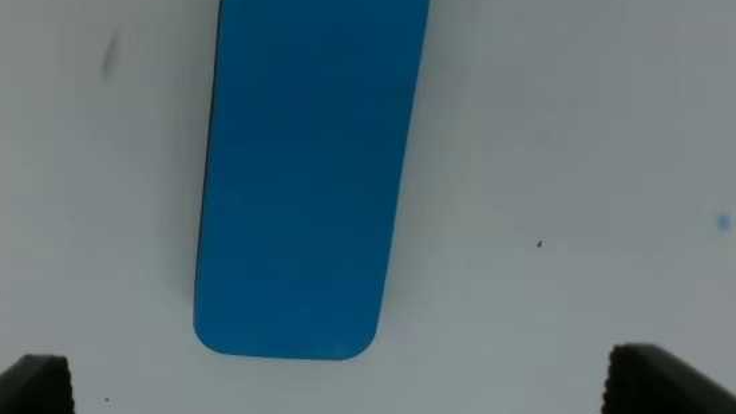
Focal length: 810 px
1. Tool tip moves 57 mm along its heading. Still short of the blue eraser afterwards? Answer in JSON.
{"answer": true}
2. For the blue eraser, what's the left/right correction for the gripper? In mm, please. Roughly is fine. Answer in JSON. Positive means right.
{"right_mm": -5}
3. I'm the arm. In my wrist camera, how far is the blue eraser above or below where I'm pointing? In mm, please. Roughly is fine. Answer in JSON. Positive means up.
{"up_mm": 6}
